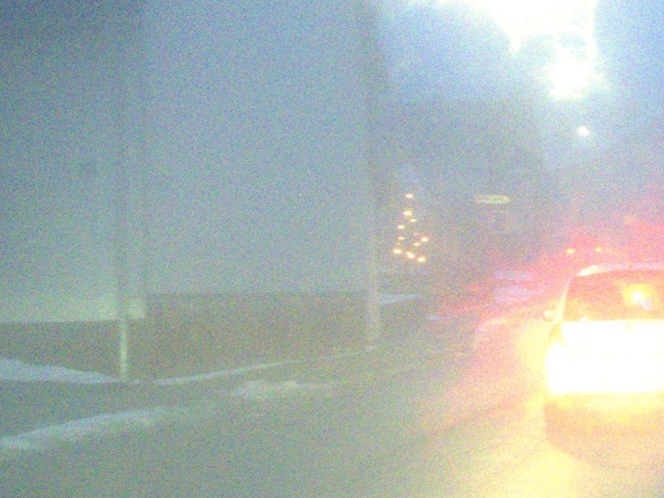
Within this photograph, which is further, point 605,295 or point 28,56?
point 28,56

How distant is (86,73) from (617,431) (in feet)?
37.5

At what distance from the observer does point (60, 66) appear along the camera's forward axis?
28541mm

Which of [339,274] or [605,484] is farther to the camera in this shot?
[339,274]

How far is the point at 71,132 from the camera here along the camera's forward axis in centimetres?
2847

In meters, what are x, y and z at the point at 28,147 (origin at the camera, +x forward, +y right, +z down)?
(28.70, -3.80, -1.26)

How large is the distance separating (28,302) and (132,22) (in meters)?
3.78

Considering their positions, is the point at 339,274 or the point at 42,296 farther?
the point at 339,274

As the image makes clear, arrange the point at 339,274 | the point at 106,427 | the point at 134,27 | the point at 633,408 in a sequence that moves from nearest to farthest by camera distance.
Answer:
1. the point at 633,408
2. the point at 106,427
3. the point at 134,27
4. the point at 339,274

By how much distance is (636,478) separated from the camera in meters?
19.1

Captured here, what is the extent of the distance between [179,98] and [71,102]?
4.38 feet

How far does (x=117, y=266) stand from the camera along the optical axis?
28.2 m

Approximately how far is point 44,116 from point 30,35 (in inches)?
40.0

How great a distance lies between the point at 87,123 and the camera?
28429 millimetres

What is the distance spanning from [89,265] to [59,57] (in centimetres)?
262

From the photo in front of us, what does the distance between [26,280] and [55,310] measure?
55 centimetres

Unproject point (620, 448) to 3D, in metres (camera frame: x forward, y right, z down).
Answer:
(19.06, 2.44, 1.67)

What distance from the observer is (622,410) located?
1902cm

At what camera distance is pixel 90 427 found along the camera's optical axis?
66.0 ft

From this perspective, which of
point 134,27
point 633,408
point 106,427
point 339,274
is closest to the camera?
point 633,408

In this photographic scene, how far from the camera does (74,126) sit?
28.5m

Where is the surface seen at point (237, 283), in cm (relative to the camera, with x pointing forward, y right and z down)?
(3004, -124, 45)

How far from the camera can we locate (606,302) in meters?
19.2
